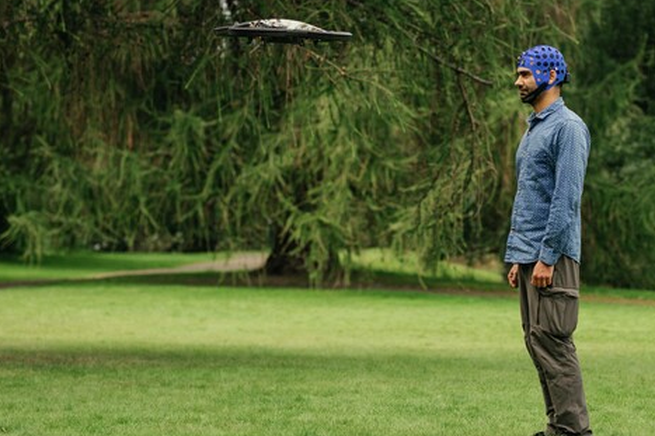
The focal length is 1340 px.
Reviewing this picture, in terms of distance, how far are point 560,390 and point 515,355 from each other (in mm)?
8950

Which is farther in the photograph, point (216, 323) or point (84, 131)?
point (84, 131)

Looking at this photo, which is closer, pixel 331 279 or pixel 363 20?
pixel 363 20

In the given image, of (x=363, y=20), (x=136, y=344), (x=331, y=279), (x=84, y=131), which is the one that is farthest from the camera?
(x=331, y=279)

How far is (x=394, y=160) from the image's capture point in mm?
27016

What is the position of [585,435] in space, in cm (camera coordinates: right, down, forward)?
(146, 123, 753)

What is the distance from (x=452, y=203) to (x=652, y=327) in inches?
399

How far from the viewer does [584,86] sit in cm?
3503

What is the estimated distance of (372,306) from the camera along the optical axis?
27.1m

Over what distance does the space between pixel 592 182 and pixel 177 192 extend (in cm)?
999

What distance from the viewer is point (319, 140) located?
27.2 meters

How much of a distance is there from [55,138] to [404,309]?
431 inches

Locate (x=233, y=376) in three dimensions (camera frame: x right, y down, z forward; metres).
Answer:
(-0.88, 1.48, 12.66)

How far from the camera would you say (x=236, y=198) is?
94.9 feet

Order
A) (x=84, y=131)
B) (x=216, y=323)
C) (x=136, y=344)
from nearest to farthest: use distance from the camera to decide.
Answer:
1. (x=136, y=344)
2. (x=216, y=323)
3. (x=84, y=131)

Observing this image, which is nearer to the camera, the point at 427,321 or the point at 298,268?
the point at 427,321

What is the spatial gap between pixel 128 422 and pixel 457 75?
543 centimetres

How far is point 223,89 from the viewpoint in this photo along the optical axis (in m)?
13.0

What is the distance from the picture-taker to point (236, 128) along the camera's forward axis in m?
25.6

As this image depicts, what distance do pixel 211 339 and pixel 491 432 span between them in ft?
36.9

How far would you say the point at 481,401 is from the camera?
397 inches

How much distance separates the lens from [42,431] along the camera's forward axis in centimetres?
858

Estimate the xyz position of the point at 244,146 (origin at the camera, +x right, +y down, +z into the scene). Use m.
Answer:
(-1.77, -1.54, 28.87)
